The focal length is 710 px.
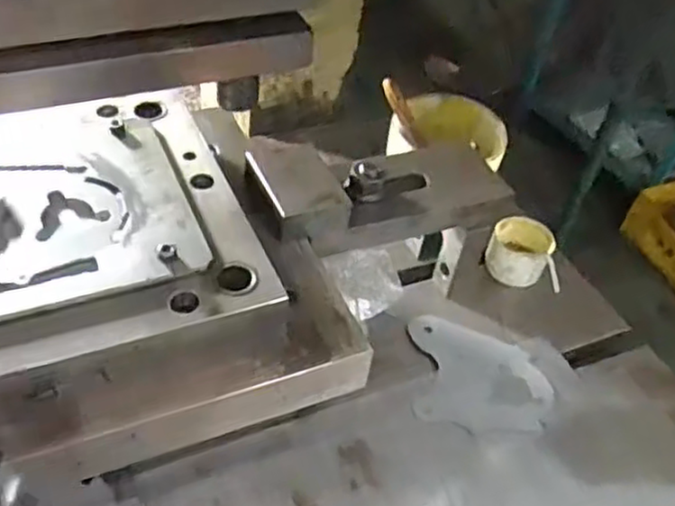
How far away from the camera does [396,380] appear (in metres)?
0.70

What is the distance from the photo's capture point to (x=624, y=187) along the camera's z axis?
8.372 ft

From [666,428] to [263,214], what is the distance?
43.6 cm

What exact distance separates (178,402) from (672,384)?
0.51m

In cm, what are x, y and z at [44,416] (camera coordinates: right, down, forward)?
(-19.9, 11.1, 47.0)

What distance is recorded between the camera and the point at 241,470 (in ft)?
2.00

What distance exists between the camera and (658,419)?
0.70 m

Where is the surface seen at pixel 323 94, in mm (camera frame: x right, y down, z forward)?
(-19, -218, 969)

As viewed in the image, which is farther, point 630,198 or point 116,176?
point 630,198

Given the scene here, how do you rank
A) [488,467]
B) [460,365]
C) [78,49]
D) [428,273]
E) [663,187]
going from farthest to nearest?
[663,187] → [428,273] → [460,365] → [488,467] → [78,49]

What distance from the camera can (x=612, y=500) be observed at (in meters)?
0.65

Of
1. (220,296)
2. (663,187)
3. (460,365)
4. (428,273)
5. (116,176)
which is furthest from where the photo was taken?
(663,187)

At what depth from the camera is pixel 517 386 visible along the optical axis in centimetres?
71.3

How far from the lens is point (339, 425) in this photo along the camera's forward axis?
65.1 centimetres

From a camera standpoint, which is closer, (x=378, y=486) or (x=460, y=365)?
(x=378, y=486)

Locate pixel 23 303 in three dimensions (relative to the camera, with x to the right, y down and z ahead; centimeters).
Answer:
(-20.9, 3.4, 46.0)

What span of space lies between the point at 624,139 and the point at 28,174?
234.5cm

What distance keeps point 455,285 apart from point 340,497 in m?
0.27

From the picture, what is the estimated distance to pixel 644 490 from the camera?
65.6 cm

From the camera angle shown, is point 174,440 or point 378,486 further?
point 378,486

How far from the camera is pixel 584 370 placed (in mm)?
756

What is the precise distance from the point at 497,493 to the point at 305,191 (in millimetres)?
316

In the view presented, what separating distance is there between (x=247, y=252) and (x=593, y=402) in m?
0.39
